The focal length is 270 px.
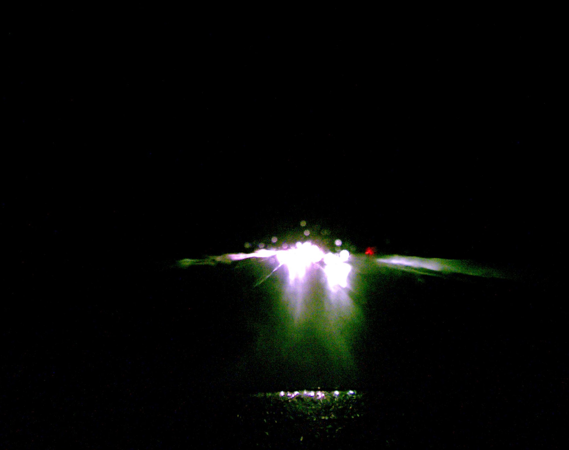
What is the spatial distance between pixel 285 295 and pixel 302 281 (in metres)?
4.12

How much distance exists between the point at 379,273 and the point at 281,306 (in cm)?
1079

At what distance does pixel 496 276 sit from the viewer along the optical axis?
938 centimetres

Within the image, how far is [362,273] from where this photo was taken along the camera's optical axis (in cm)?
1677

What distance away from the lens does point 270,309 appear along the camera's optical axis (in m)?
7.46

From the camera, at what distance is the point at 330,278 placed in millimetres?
14367

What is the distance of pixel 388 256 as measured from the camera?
838 inches

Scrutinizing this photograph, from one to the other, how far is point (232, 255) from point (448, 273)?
29.0m

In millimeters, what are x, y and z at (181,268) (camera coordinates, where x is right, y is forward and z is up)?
(-8064, 21136, -3367)

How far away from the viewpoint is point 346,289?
414 inches

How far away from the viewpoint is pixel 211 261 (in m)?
28.5

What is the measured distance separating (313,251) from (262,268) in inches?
2041

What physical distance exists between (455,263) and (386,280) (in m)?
3.13

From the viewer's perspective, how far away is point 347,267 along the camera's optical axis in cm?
2212

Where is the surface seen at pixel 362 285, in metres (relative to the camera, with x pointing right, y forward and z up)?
(3.38, 11.45, -2.59)

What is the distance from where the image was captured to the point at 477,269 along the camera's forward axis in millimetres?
10500

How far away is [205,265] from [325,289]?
19.2m

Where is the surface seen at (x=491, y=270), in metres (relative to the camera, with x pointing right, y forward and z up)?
(7.61, 9.64, -1.64)
